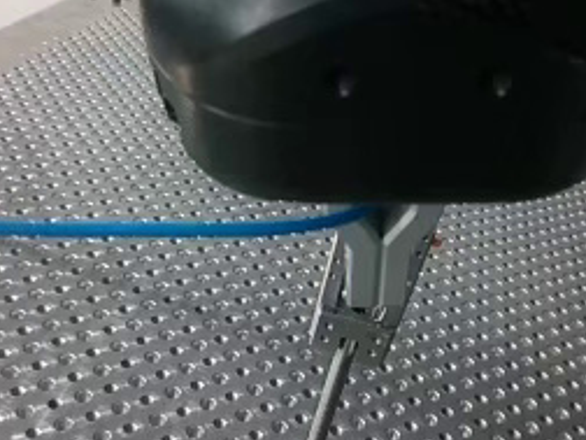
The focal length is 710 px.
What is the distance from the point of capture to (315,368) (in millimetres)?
415

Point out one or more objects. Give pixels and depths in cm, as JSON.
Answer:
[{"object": "post", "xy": [317, 429], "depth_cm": 30.4}, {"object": "clip", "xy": [352, 329], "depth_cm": 26.4}]

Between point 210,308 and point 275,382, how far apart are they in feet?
0.223

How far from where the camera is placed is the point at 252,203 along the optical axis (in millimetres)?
551

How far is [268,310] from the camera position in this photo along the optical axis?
1.487ft

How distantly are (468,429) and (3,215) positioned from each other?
32.7cm

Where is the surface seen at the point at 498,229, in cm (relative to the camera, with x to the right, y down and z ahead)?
(17.6, 0.8, 59.8)

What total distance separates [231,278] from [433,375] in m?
0.145

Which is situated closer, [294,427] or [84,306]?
[294,427]

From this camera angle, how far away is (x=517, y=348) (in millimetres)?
467

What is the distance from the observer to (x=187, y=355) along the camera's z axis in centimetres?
40.3

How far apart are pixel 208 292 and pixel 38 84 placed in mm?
304

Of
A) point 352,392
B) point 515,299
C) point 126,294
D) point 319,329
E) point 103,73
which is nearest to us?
point 319,329

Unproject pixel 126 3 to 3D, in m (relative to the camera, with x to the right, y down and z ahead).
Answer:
(-0.200, -0.260, 0.874)

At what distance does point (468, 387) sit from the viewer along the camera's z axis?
1.409ft

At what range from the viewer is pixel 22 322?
40.1cm

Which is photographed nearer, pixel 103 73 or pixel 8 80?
pixel 8 80

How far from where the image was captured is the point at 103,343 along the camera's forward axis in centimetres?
39.9
